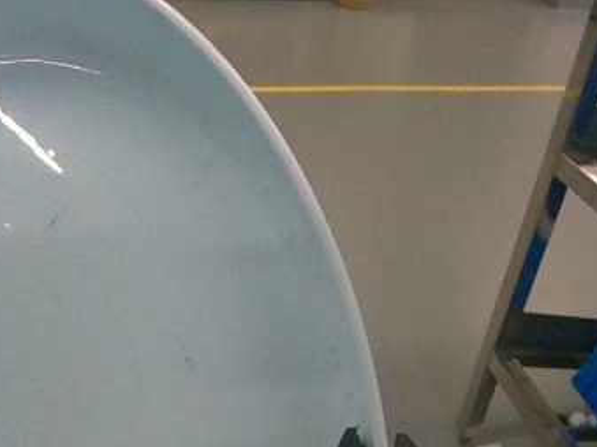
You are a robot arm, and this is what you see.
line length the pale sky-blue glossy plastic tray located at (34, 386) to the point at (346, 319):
6.3 cm
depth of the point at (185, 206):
11.8 cm
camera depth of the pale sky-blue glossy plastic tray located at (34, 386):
12.4 cm
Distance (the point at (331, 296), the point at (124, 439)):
4.8 cm
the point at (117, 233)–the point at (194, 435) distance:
3.8 cm
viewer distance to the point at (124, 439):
11.7 cm
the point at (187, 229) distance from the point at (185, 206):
0.4 cm
